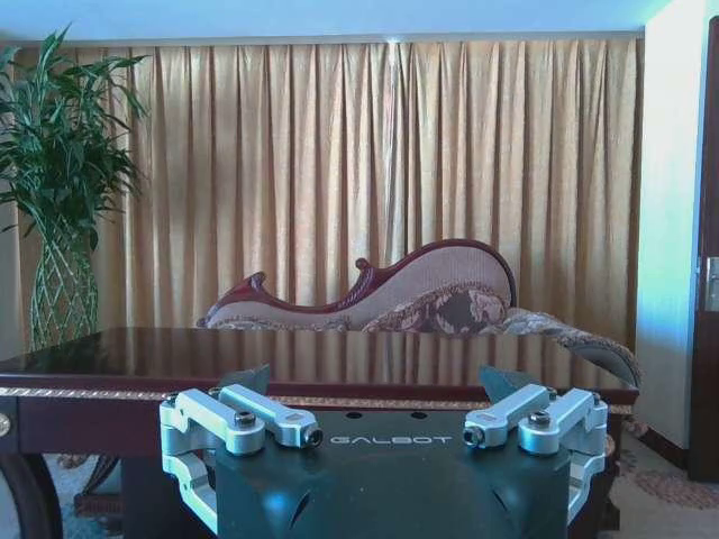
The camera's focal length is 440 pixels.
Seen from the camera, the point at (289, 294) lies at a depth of 3.0 meters.
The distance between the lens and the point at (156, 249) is 3.0 meters.
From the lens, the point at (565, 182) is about 2.9 meters away.
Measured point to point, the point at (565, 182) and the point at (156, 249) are 2.8 meters apart.
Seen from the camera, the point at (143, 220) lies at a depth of 3.0 meters.
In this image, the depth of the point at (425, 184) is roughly 2.9 meters.
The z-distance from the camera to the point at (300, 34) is 2.7 meters.
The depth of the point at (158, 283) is 3.0 meters.
